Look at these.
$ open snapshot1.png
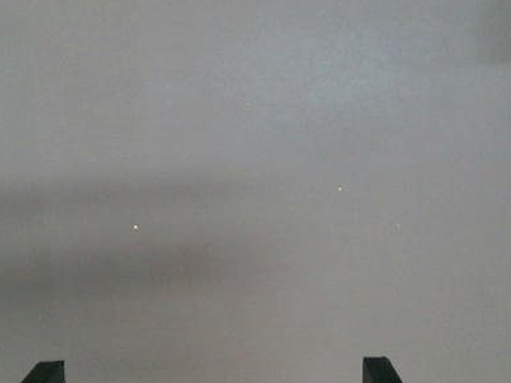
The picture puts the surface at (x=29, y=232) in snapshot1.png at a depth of 23.9 inches.
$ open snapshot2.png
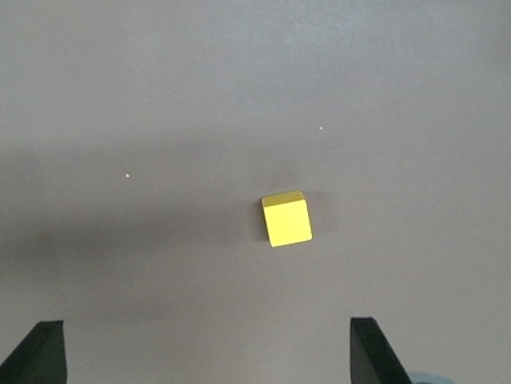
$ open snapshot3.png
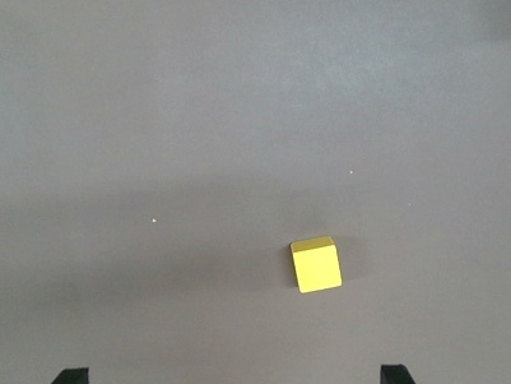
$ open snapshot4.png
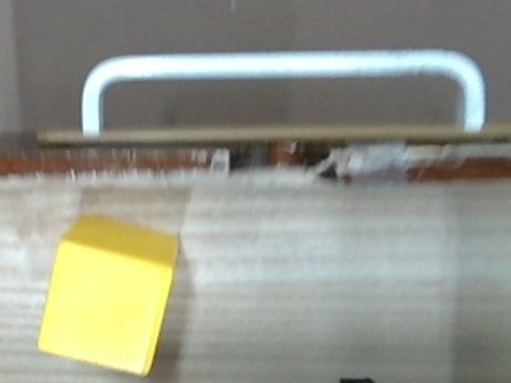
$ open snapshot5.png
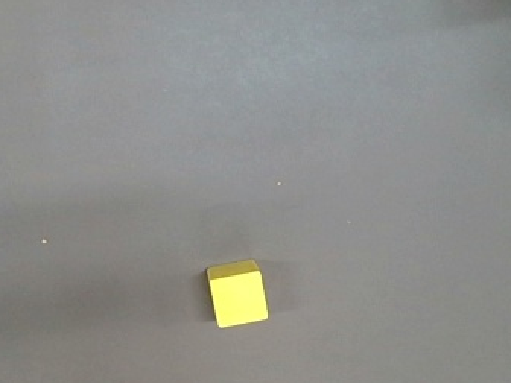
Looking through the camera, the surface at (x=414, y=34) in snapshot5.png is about 23.7 inches away.
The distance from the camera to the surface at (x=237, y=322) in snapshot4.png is 13.7 inches.
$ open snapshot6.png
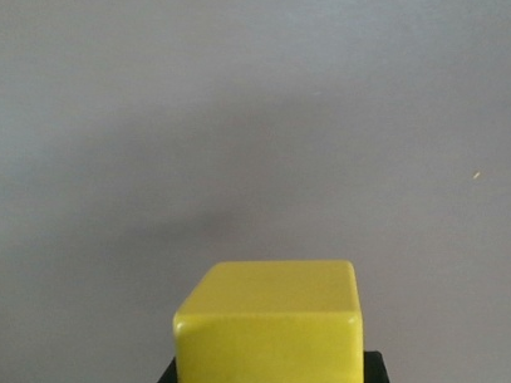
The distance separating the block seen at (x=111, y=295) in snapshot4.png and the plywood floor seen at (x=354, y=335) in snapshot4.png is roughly 5.1 inches.
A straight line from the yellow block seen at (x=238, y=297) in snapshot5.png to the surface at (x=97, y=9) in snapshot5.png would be 12.2 inches long.
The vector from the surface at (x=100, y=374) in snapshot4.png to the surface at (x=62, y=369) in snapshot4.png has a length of 0.8 inches.
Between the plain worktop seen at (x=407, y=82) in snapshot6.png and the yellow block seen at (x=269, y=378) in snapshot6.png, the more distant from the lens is the plain worktop.
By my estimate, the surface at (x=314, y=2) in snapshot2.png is 21.9 inches from the camera.
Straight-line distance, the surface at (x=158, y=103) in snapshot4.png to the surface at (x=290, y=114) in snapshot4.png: 3.3 inches.
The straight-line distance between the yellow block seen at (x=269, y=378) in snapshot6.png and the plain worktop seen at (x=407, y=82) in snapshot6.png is 11.6 inches.
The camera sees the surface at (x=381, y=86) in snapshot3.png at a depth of 22.7 inches.
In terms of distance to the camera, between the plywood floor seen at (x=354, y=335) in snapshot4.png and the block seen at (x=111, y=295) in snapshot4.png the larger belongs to the plywood floor.
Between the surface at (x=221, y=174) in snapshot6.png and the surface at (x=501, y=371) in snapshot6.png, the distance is 12.4 inches.
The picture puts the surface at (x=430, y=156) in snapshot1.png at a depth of 23.3 inches.
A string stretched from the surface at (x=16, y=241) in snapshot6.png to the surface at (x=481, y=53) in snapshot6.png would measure 16.1 inches.
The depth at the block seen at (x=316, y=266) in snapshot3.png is 22.2 inches.
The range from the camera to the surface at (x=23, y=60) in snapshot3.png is 23.0 inches.
